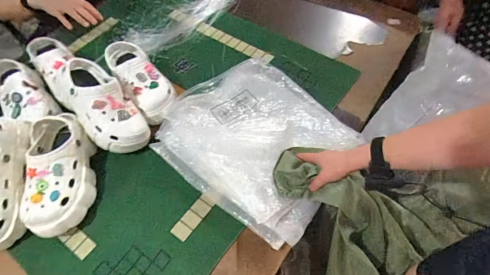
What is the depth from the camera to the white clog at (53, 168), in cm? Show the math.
Edges: (68, 113), (53, 237)
Actual size across the line of sight ≈ 27.6 cm
Size in pixels = sqrt((68 - 53)^2 + (237 - 113)^2) = 125 px
Focal length ≈ 300 px
Distance from the camera = focal length * actual size / size in pixels = 300 * 27.6 / 125 = 66.2 cm
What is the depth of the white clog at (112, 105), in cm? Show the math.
Edges: (69, 60), (135, 152)
Actual size across the line of sight ≈ 25.5 cm
Size in pixels = sqrt((135 - 69)^2 + (152 - 60)^2) = 113 px
Distance from the camera = focal length * actual size / size in pixels = 300 * 25.5 / 113 = 67.7 cm
